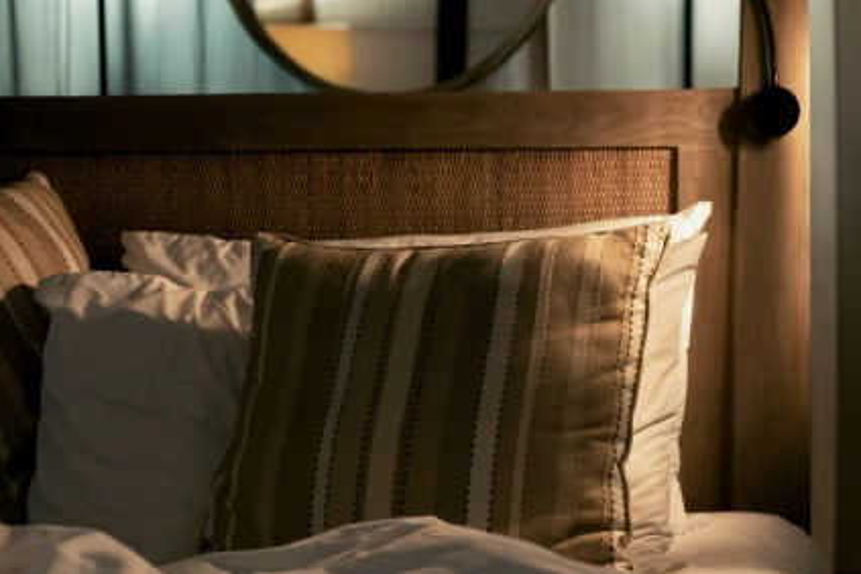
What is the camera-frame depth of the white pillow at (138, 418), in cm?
195.4
